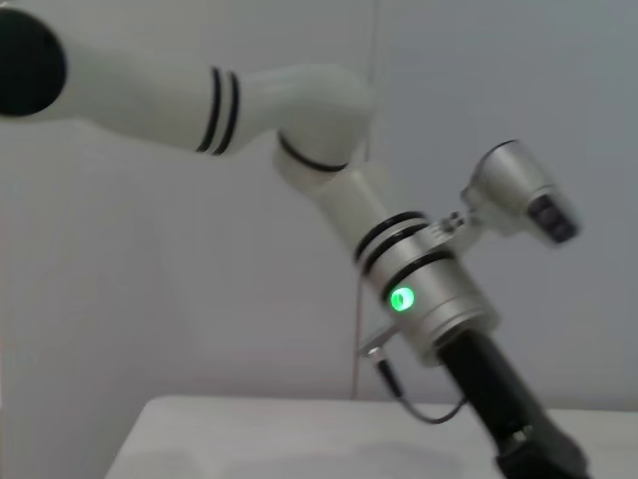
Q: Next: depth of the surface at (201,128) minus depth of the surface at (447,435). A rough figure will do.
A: -28 cm.
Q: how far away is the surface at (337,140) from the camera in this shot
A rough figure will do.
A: 51 cm.
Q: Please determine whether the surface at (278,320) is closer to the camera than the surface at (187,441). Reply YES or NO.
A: NO.
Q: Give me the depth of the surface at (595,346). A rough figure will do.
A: 82 cm.
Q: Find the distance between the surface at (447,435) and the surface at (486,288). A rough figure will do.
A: 17 cm.
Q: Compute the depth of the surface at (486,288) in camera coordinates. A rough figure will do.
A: 80 cm.
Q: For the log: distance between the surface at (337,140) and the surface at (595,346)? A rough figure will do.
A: 46 cm.
